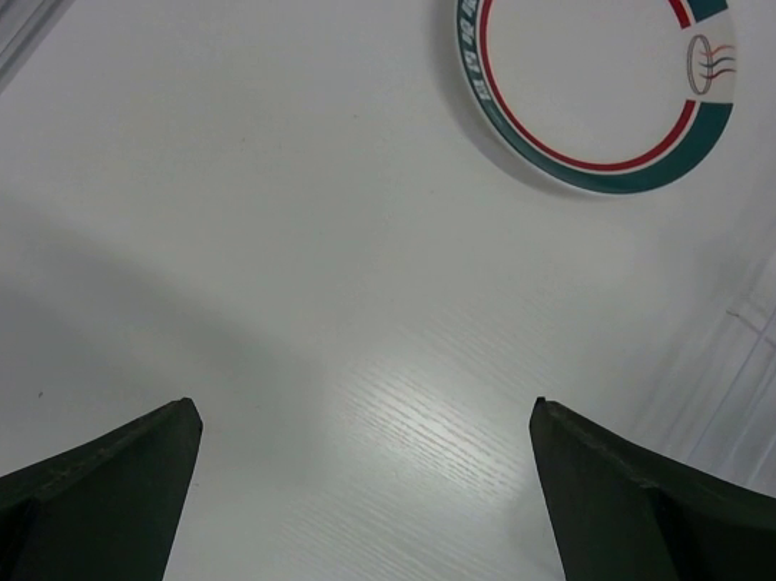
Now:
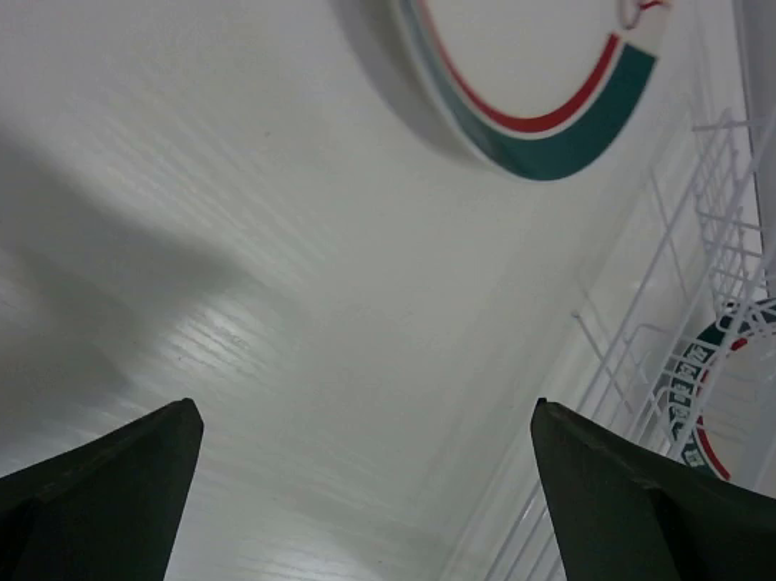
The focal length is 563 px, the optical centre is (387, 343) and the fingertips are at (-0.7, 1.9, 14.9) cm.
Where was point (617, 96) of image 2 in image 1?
[702, 134]
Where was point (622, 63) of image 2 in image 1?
[701, 114]
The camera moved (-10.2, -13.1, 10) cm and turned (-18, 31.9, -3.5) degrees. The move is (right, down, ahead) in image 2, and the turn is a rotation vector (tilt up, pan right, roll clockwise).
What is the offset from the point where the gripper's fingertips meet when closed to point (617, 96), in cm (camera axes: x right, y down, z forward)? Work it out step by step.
Same point in image 1: (702, 134)
Lens distortion: small
Without the rotation = (702, 134) rotated by (18, -31.9, 3.5) degrees = (397, -40)
Parallax in x = 397 - 617 = -220 px
Pixels from centre = 397 - 387 = 10 px
Depth = (focal length · move right - pixels from centre · move ahead) / parallax = (563 · (-10.2) - 10 · 10) / (-220) = (-5742.6 - 100) / (-220) = -5842.6 / (-220) = 26.6 cm
Right of the camera ≈ 11.0 cm
Down from the camera ≈ -11.8 cm
From the fingertips = (right, down, depth) - fingertips = (11.0, -11.8, 26.6) - (-0.7, 1.9, 14.9) = (11.7, -13.7, 11.7) cm
If I closed now, would that point be between the fingertips? no
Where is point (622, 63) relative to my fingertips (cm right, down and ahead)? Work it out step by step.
Same point in image 1: (701, 114)
Lens distortion: small
Without the rotation = (701, 114) rotated by (18, -31.9, 3.5) degrees = (399, -64)
Parallax in x = 399 - 622 = -223 px
Pixels from centre = 399 - 387 = 12 px
Depth = (focal length · move right - pixels from centre · move ahead) / parallax = (563 · (-10.2) - 12 · 10) / (-223) = (-5742.6 - 120) / (-223) = -5862.6 / (-223) = 26.3 cm
Right of the camera ≈ 11.1 cm
Down from the camera ≈ -13.3 cm
From the fingertips = (right, down, depth) - fingertips = (11.1, -13.3, 26.3) - (-0.7, 1.9, 14.9) = (11.8, -15.2, 11.4) cm
If I closed now, would that point be between the fingertips? no
